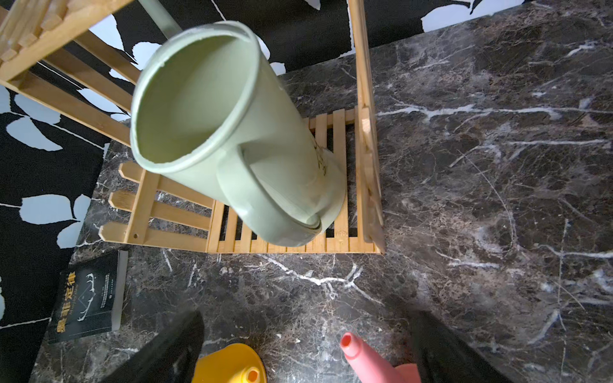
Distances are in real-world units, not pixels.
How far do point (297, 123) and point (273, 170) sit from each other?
0.042 m

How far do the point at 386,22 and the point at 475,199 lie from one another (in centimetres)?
29.9

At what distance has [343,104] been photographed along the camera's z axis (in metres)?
0.374

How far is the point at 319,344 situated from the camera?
284 millimetres

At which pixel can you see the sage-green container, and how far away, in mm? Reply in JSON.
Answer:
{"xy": [231, 133], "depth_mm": 126}

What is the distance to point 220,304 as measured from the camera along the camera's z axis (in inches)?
13.95

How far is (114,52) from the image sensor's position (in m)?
0.262

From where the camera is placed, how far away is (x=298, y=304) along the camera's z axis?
308mm

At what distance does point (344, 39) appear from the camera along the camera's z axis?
38.8 centimetres

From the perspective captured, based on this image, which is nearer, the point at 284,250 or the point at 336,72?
the point at 284,250

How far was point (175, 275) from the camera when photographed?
406mm

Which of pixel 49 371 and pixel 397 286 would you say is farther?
pixel 49 371

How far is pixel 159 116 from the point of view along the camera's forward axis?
0.161 m

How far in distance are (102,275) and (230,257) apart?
0.318 meters

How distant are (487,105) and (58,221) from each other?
94.2 centimetres

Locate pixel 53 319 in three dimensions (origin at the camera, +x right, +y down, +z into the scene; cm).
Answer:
(-55.8, 25.5, 47.9)

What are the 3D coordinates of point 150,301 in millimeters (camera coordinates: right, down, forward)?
(-293, 187, 412)

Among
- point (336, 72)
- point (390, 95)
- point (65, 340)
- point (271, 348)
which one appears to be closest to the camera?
point (271, 348)
